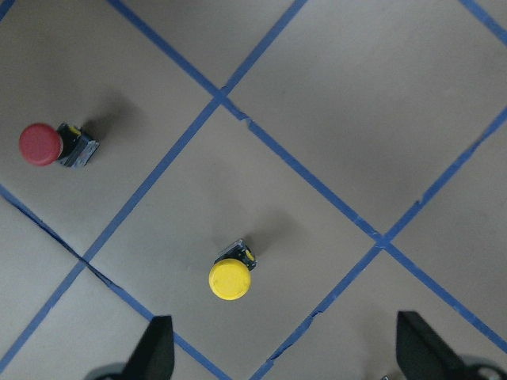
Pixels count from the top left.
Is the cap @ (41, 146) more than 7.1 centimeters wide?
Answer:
No.
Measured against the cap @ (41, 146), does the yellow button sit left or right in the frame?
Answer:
right
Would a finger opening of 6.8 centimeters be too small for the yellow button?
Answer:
No.
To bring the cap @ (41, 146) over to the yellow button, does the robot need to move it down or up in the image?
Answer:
down
